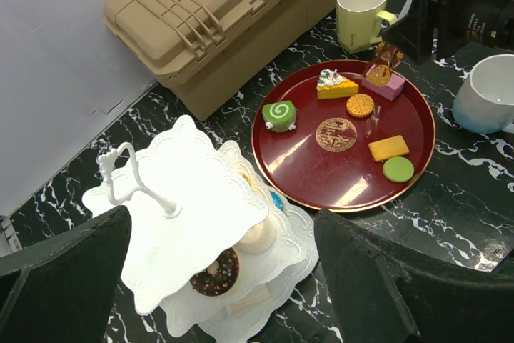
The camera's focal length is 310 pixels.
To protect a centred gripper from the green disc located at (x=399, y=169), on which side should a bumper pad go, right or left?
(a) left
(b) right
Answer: b
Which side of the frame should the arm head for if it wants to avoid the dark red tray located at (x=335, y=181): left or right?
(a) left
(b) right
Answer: a
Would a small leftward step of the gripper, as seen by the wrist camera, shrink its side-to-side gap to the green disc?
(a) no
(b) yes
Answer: a
